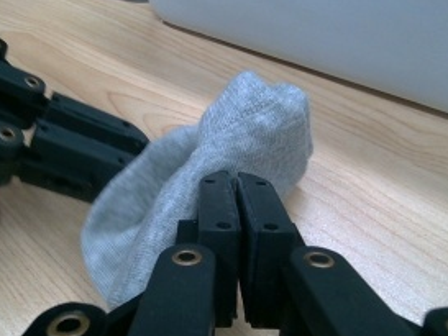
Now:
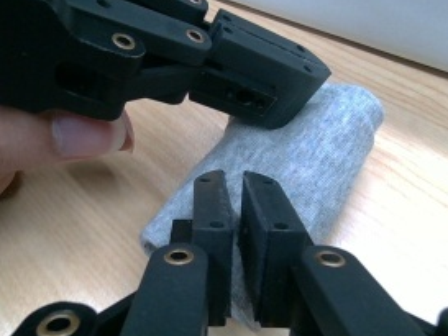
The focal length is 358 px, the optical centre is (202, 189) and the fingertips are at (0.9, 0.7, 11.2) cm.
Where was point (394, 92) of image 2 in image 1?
[345, 117]
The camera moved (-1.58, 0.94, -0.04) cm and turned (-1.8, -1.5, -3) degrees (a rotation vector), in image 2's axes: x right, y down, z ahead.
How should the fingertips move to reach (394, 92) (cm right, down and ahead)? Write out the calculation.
In image 1: (345, 117)
Lens distortion: small
With the camera's turn undone = (345, 117) rotated by (1.8, 1.5, 3) degrees = (361, 112)
Disparity in x = 361 - 394 = -33 px
Pixels from centre = 361 - 202 = 159 px
Depth = (focal length * move right - pixels from centre * move ahead) / disparity = (358 * (-1.58) - 159 * (-0.04)) / (-33) = (-565.64 - (-6.36)) / (-33) = -559.28 / (-33) = 16.9 cm
Right of the camera = (x - centre x) * depth / focal length = (394 - 202) * 16.9 / 358 = 9.1 cm
Down from the camera = (y - centre y) * depth / focal length = (92 - 189) * 16.9 / 358 = -4.6 cm
From the fingertips = (right, down, depth) - fingertips = (9.1, -4.6, 16.9) - (0.9, 0.7, 11.2) = (8.2, -5.3, 5.7) cm
If I closed now, would that point be between the fingertips? no
